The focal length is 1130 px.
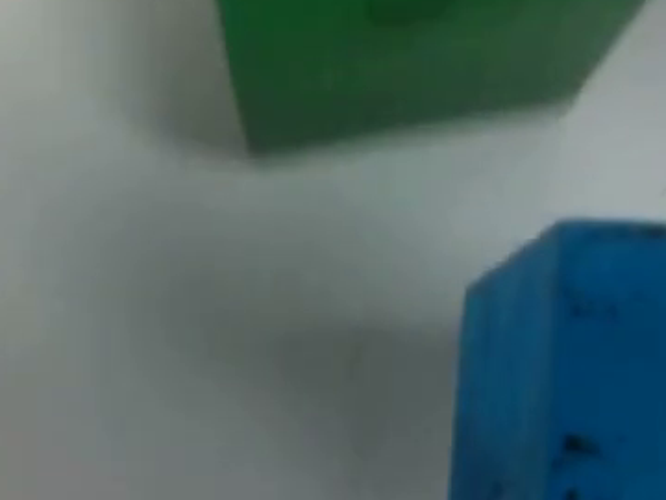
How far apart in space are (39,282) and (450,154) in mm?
64

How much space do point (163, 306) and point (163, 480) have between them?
2.6 centimetres

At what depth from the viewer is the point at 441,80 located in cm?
15.7

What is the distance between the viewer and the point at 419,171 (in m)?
0.171

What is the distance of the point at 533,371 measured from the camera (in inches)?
3.43

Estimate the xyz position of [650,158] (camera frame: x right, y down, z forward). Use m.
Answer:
(0.046, -0.013, 0.171)

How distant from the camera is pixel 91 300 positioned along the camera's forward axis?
0.169 meters

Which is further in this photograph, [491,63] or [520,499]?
[491,63]

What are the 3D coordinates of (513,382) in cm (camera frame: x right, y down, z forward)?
(1.5, 1.1, 9.4)

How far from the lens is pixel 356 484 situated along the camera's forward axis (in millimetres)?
166

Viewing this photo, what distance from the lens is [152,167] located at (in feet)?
0.560

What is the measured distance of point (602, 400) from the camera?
0.267 feet

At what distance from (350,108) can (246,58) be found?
0.099 feet

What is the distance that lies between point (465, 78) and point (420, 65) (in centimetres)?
1.0

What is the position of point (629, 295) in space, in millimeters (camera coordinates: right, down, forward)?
(21, 3, 82)

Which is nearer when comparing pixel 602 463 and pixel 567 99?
pixel 602 463

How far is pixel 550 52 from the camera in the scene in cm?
15.1

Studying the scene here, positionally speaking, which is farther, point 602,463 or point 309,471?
point 309,471

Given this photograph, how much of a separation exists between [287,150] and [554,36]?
4.4 cm

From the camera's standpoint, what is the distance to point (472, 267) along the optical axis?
16.9cm

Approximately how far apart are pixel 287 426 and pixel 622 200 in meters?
0.059
